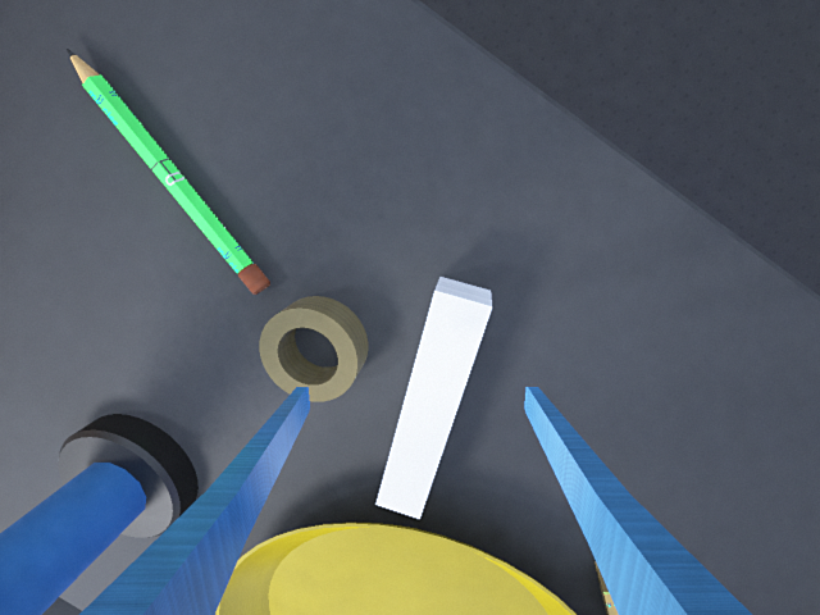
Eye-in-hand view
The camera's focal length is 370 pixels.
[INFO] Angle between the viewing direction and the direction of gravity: 22 deg
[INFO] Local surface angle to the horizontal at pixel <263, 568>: 38 deg
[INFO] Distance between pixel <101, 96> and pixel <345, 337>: 155 millimeters
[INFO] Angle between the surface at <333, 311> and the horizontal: 89 deg
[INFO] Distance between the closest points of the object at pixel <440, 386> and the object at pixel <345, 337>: 27 millimeters
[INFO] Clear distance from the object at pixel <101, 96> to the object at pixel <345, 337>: 14 millimeters
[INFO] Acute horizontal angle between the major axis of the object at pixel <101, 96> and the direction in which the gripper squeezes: 54 deg
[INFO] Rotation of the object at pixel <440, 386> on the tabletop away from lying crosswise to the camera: 77 deg
